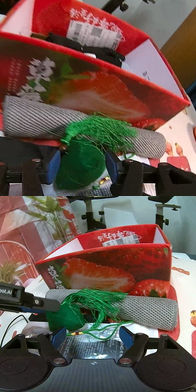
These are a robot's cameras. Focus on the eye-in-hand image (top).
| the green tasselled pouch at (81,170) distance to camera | 5.9 in |
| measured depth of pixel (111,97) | 8.7 in |
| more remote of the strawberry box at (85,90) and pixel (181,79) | pixel (181,79) |
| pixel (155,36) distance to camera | 33.2 in |
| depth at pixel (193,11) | 23.7 in |
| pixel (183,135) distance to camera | 16.8 in |
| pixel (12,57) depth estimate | 6.0 in |
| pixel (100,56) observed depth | 14.6 in |
